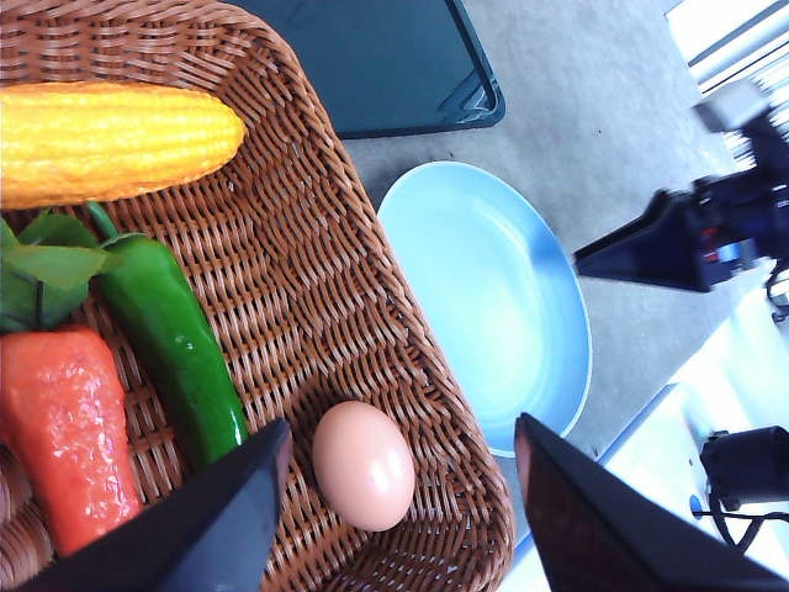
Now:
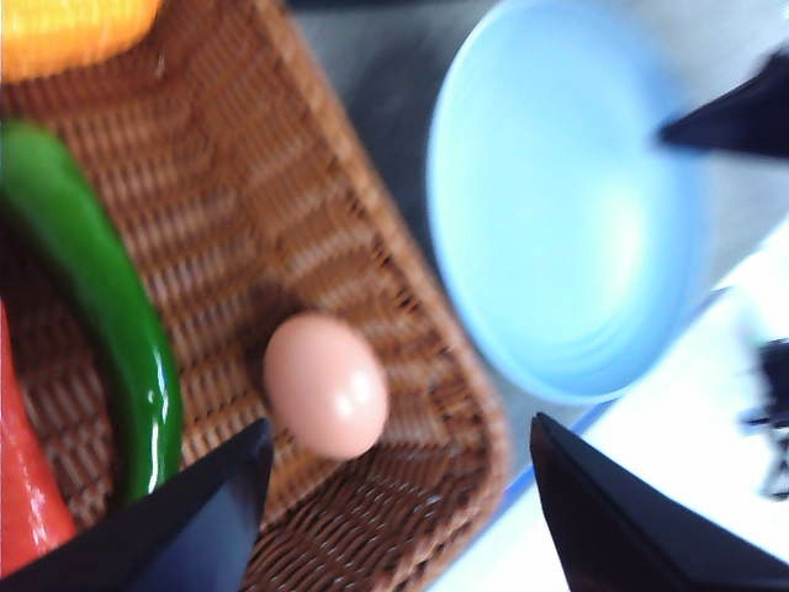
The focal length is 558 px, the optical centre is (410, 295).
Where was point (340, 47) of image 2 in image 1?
[365, 174]
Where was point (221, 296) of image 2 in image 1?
[272, 383]
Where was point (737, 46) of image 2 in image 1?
[675, 176]
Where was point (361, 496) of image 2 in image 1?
[386, 567]
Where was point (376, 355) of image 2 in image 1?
[405, 438]
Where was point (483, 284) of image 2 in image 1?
[480, 376]
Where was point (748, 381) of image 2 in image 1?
[698, 469]
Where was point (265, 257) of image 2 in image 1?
[308, 349]
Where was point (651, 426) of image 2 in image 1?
hidden
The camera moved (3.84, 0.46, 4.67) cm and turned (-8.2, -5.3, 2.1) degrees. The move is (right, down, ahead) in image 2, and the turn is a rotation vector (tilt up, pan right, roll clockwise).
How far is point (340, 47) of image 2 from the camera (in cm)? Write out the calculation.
Match in image 1: (365, 174)
Lens distortion: small
Corrected for the turn = (365, 174) rotated by (8.2, 5.3, -2.1) degrees = (410, 89)
Disparity in x = 410 - 340 = 70 px
Pixels from centre = 410 - 410 = 0 px
Depth = (focal length * move right - pixels from centre * move ahead) / disparity = (558 * 3.84 - 0 * 4.67) / 70 = (2142.72 - 0) / 70 = 2142.72 / 70 = 30.6 cm
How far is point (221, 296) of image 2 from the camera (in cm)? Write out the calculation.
Match in image 1: (272, 383)
Lens distortion: small
Corrected for the turn = (272, 383) rotated by (8.2, 5.3, -2.1) degrees = (329, 305)
Disparity in x = 329 - 221 = 108 px
Pixels from centre = 329 - 410 = -81 px
Depth = (focal length * move right - pixels from centre * move ahead) / disparity = (558 * 3.84 - (-81) * 4.67) / 108 = (2142.72 - (-378.27)) / 108 = 2520.99 / 108 = 23.3 cm
